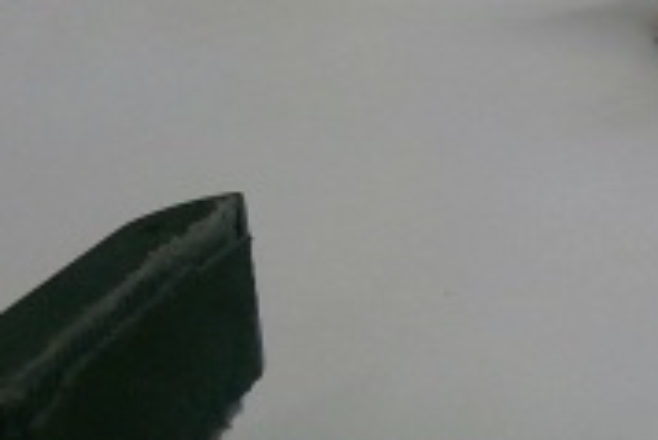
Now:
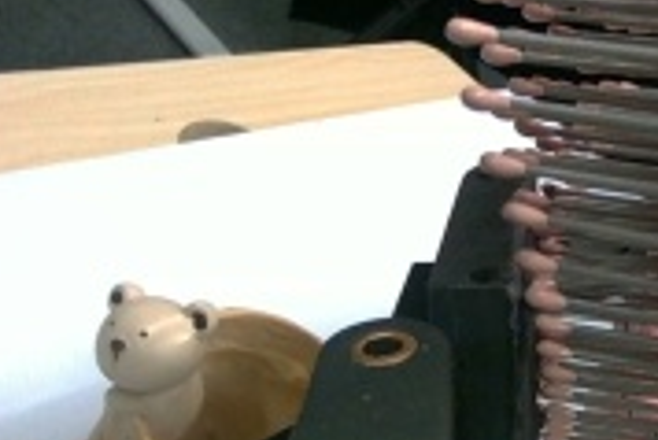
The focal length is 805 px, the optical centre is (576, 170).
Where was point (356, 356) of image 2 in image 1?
on the gripper
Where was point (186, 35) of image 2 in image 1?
hidden
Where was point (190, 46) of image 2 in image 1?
hidden
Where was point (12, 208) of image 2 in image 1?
out of view
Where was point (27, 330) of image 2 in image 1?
out of view
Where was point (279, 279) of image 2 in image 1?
out of view
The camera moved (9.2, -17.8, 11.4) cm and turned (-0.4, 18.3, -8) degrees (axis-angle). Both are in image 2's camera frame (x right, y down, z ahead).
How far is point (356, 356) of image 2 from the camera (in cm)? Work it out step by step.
Match in image 1: it moves with the camera, so can't triangulate
Depth ≈ 7.0 cm
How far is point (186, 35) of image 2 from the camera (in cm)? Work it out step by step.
Match in image 1: hidden, so can't triangulate
Depth ≈ 161.5 cm
